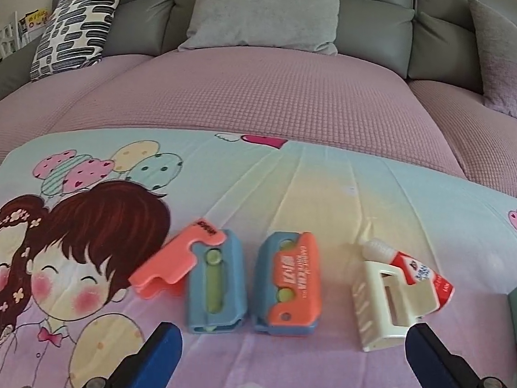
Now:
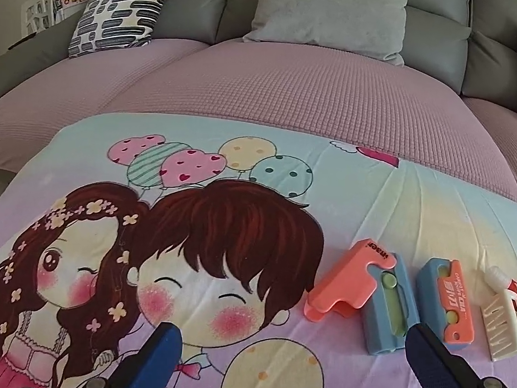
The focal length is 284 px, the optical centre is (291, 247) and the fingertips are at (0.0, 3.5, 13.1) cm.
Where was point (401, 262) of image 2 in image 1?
[232, 238]
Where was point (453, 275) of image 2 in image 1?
[298, 249]
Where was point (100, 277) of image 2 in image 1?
[11, 270]
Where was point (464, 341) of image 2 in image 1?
[298, 323]
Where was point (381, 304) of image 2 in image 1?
[198, 281]
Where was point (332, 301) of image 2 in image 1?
[147, 278]
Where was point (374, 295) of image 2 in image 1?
[192, 272]
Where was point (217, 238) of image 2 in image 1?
[87, 231]
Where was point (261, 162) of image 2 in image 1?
[141, 162]
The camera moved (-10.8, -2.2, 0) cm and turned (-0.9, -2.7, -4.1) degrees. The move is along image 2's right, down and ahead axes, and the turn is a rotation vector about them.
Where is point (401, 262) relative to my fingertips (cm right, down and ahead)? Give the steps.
In image 1: (232, 238)
Lens distortion: small
Without the rotation = (232, 238) rotated by (0.9, 2.7, 4.1) degrees = (247, 230)
Disparity in x = 247 - 401 = -154 px
Pixels from centre = 247 - 291 = -44 px
Depth = (focal length * move right - pixels from centre * move ahead) / disparity = (284 * (-10.8) - (-44) * 0) / (-154) = (-3067.2 - 0) / (-154) = -3067.2 / (-154) = 19.9 cm
Right of the camera ≈ 8.1 cm
Down from the camera ≈ 1.1 cm
From the fingertips = (right, down, depth) - fingertips = (8.1, 1.1, 19.9) - (0.0, 3.5, 13.1) = (8.1, -2.4, 6.8) cm
Between the fingers? no
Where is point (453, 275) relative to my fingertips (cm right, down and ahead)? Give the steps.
In image 1: (298, 249)
Lens distortion: too large to triangulate
Depth ≈ 18.7 cm
Right of the camera ≈ 12.1 cm
Down from the camera ≈ 2.1 cm
From the fingertips = (right, down, depth) - fingertips = (12.1, 2.1, 18.7) - (0.0, 3.5, 13.1) = (12.1, -1.4, 5.6) cm
Between the fingers? no
